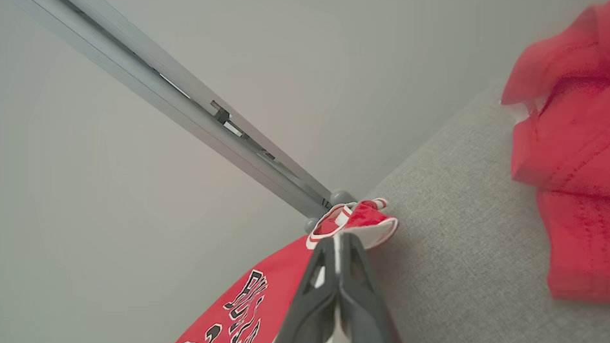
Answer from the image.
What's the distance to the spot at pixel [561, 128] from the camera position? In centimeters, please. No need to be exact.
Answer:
Around 15 centimeters.
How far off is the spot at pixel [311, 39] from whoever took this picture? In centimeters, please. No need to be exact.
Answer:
Somewhere near 45 centimeters.
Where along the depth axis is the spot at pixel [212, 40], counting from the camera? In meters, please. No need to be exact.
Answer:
Close to 0.45 meters.
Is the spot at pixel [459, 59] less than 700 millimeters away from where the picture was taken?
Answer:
Yes
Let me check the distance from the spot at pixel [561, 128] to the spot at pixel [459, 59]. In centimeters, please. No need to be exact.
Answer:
About 35 centimeters, straight-line.
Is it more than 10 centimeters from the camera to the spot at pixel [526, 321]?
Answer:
Yes
